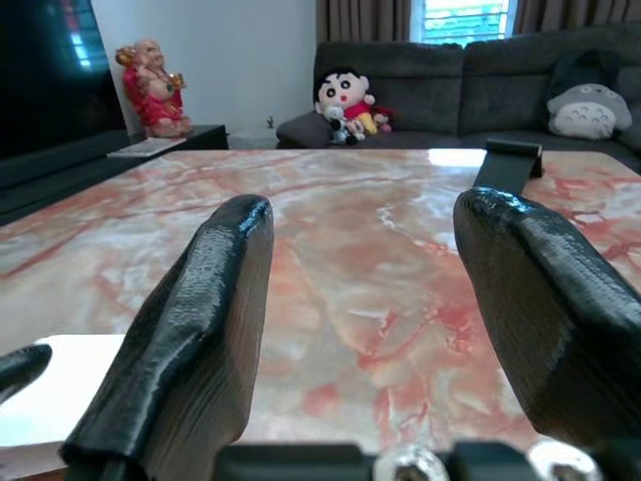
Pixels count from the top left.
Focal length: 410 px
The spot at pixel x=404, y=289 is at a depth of 36.4 centimetres.
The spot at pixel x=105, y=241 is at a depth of 51.0 centimetres.
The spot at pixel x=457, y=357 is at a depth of 28.3 centimetres.
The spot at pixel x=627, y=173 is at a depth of 60.2 centimetres.
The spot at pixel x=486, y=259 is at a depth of 8.4 centimetres.
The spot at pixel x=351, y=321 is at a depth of 32.8 centimetres.
